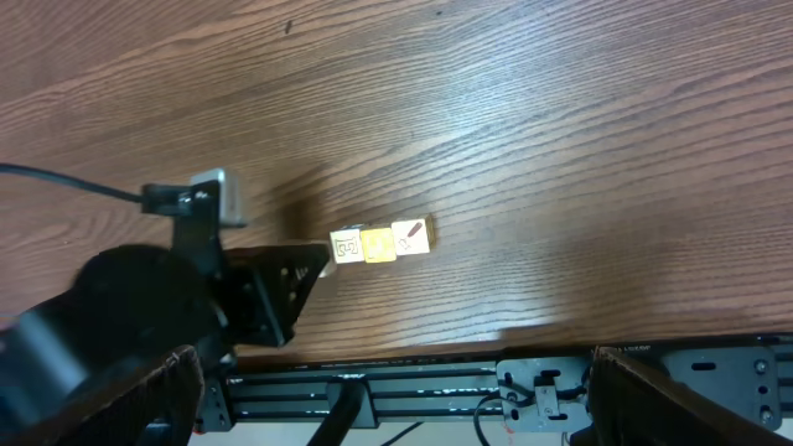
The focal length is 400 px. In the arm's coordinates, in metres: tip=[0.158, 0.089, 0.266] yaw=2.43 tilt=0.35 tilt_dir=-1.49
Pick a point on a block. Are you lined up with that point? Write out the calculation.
Block: at (414, 237)
Spot straight below the gripper: (473, 205)
Error right in the picture ≈ -0.047 m
Error up in the picture ≈ -0.025 m
Picture right, in the arm's axes = (cos(yaw), sin(yaw)) = (cos(2.43), sin(2.43)) = (-0.757, 0.653)
Picture up, in the arm's axes = (-sin(yaw), cos(yaw)) = (-0.653, -0.757)
Move = error right * picture right + error up * picture up = -0.047 * (-0.757, 0.653) + (-0.025) * (-0.653, -0.757) = (0.052, -0.012) m
Target = tip + move = (0.158, 0.089) + (0.052, -0.012) = (0.210, 0.077) m
Distance to move = sqrt(0.052^2 + (-0.012)^2) = 0.053 m
Lined up (within 0.02 m)? 0.053 >= 0.02, so no
